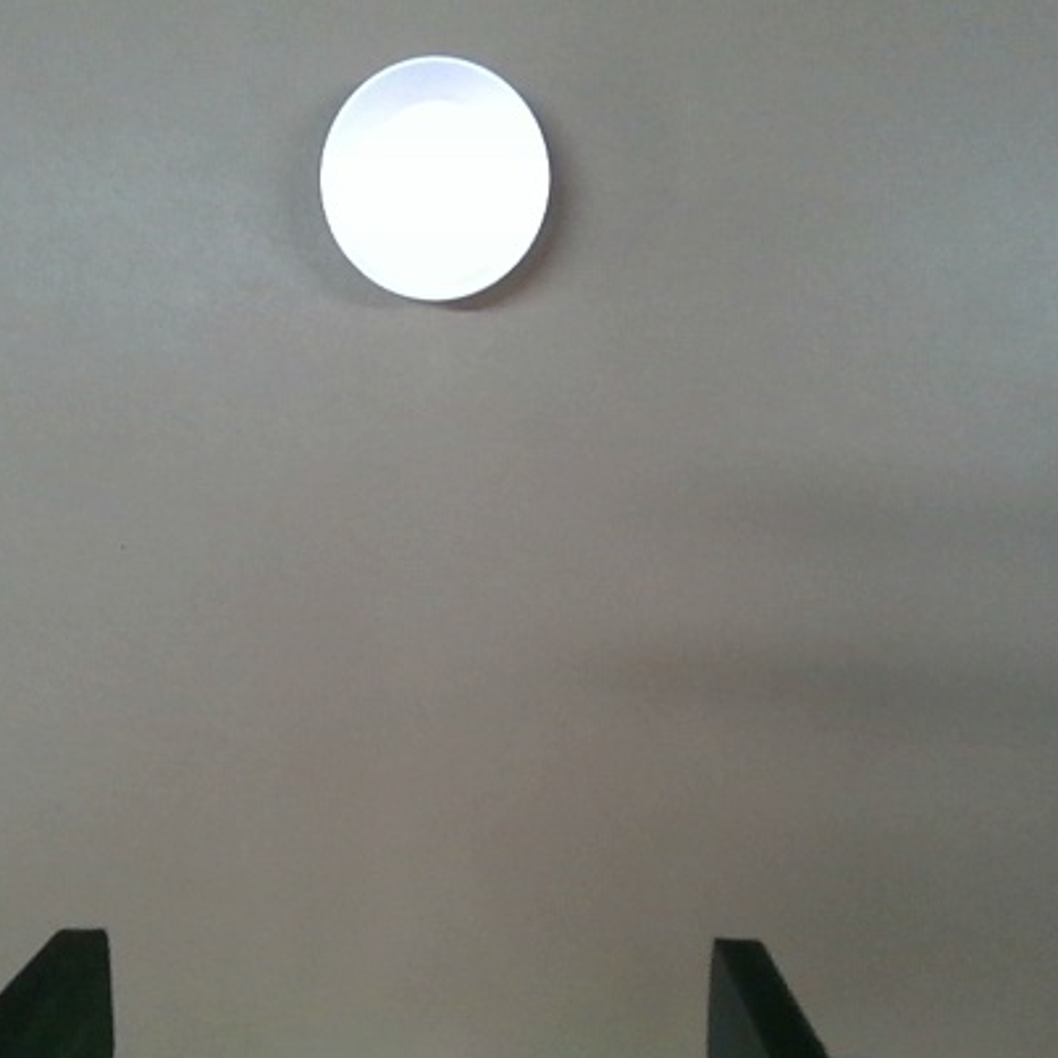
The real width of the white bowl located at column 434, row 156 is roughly 12.2 centimetres.
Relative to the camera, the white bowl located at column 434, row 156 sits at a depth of 56.2 centimetres.
